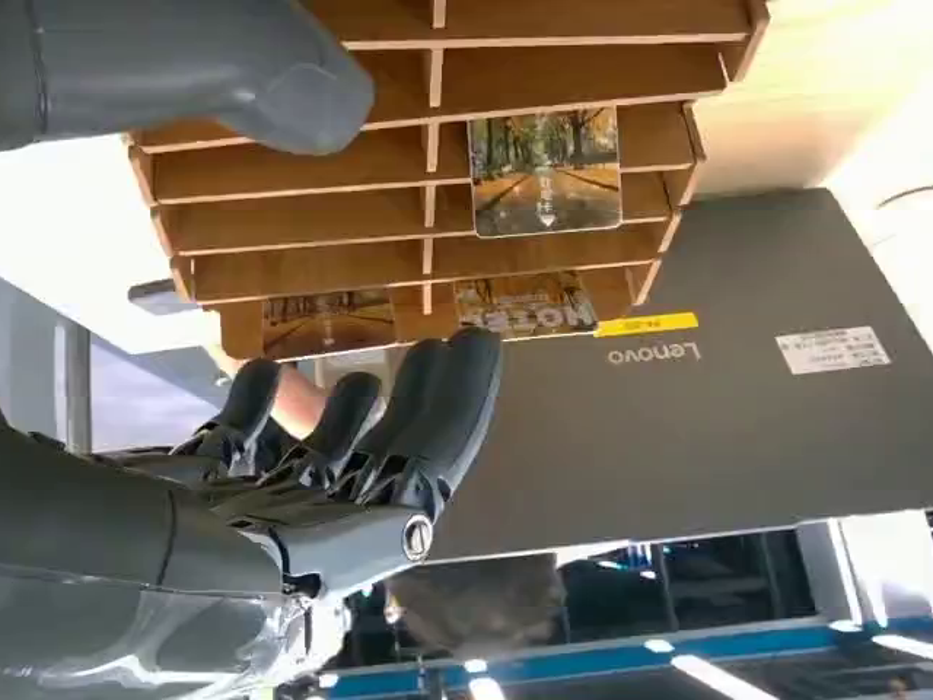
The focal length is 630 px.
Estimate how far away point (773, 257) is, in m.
0.45
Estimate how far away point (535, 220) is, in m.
0.23
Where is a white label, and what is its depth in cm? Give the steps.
Location: (834, 347)
Opposite edges: (783, 356), (880, 344)
Size in the image = √((880 - 783)² + (356 - 344)²) = 98 px
True size ≈ 6.5 cm
Distance = focal length × true size / size in the image = 630 × 6.5 / 98 = 41.8 cm
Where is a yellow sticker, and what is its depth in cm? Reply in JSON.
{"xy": [645, 324], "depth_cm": 42.6}
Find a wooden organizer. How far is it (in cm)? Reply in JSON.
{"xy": [337, 219], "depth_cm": 24.3}
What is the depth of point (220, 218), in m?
0.24
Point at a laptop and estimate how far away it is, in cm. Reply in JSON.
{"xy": [744, 393], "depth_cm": 39.8}
